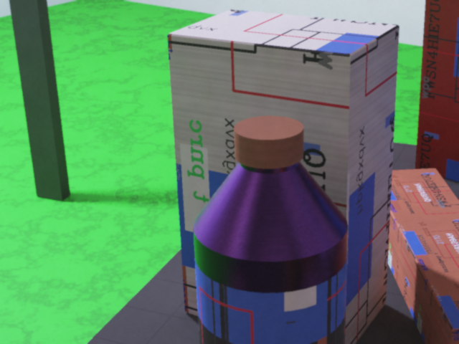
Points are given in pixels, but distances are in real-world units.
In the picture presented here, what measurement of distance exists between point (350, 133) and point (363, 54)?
3.9 cm

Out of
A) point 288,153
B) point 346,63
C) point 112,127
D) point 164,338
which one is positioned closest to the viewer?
point 288,153

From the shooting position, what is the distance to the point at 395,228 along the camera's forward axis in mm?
513

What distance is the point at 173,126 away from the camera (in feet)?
1.464

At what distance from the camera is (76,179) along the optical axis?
2253 mm

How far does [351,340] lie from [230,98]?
15.1cm

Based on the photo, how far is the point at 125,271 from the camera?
5.836 feet

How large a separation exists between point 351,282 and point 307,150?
0.080 meters

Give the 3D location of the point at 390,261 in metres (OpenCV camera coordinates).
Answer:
(0.105, 0.058, 0.532)

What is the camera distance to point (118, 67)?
3.297 m

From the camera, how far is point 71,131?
2.612 meters

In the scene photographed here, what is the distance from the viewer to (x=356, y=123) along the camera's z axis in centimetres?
39.9

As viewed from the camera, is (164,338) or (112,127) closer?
(164,338)

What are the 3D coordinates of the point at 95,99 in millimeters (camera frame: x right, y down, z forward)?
(-480, -261, 2915)

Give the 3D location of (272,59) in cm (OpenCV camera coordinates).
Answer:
(2.1, -5.5, 39.9)

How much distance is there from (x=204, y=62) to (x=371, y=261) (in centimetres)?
14.6

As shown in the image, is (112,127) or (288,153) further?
(112,127)

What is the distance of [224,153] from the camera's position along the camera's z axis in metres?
0.435

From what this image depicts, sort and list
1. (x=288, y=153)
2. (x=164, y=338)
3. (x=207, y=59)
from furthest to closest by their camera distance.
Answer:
1. (x=164, y=338)
2. (x=207, y=59)
3. (x=288, y=153)

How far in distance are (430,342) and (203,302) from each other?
0.148m

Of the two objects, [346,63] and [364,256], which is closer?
[346,63]

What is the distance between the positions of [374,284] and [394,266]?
57mm

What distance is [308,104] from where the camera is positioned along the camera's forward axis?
39.8 cm
